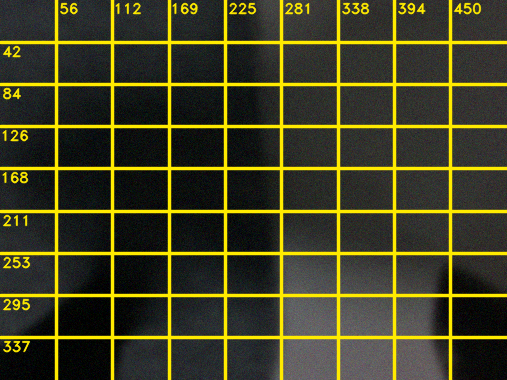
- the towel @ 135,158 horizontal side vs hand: Left
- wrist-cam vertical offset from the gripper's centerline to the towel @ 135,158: Up 4 centimetres
